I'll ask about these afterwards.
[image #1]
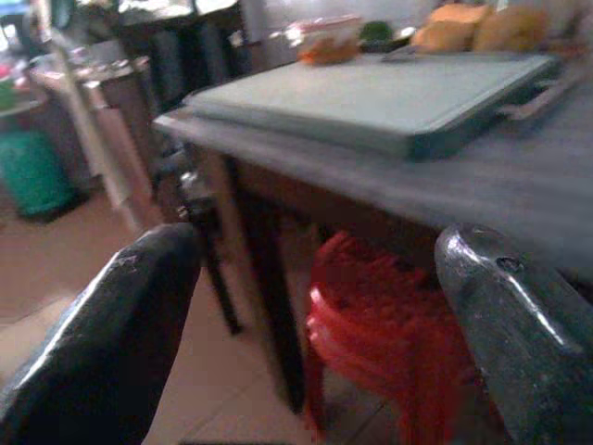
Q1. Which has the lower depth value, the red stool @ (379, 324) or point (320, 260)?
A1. The red stool @ (379, 324)

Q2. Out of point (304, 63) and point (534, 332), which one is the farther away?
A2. Point (304, 63)

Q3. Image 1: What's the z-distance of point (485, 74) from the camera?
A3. About 37.3 cm

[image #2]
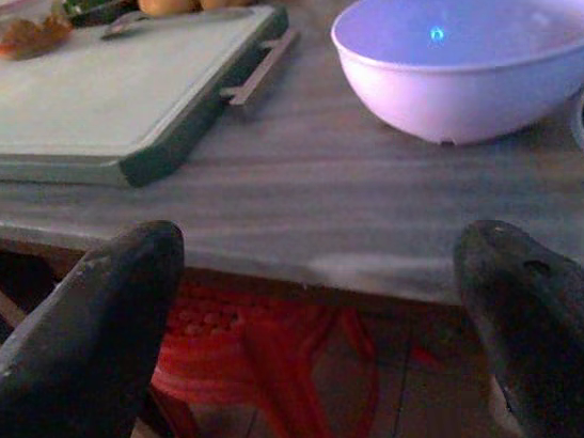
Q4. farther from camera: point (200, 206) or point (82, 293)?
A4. Point (200, 206)

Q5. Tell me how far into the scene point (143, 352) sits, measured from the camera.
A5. About 7.9 cm

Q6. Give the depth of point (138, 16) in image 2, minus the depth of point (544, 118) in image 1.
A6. 17.9 cm

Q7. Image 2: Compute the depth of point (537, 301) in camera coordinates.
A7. About 6.9 cm

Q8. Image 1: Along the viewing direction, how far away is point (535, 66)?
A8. About 37.3 cm

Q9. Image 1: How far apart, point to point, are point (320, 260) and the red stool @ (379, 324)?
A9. About 15.5 cm

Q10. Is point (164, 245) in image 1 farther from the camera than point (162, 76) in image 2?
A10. Nope

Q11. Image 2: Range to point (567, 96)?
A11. About 19.3 cm

